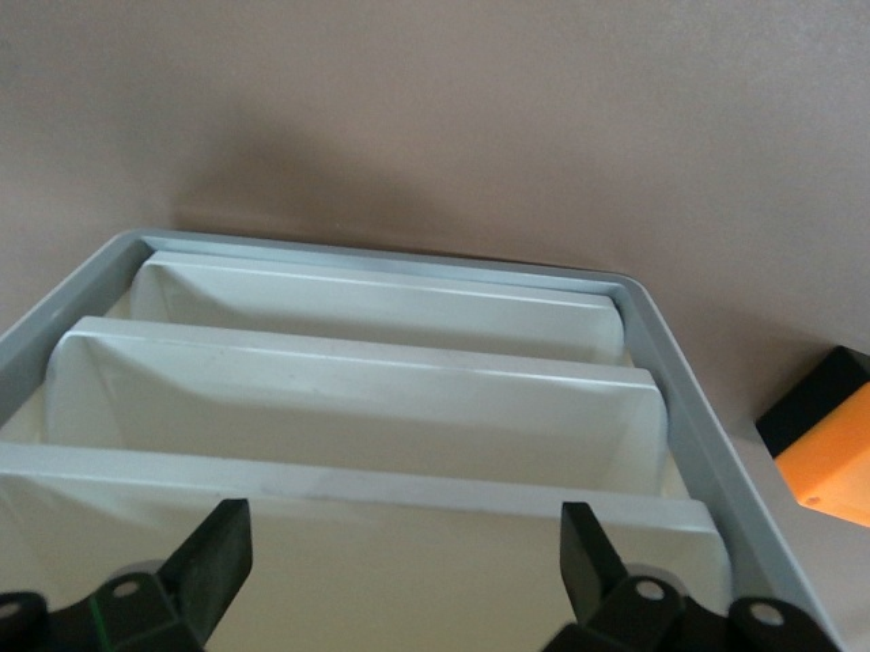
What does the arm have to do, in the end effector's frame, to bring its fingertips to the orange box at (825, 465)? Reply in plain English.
The TCP reaches the orange box at (825, 465) after a tool-frame translation of 22.7 cm right, 2.4 cm down and 12.7 cm forward.

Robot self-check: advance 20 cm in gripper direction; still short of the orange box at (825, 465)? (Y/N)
N

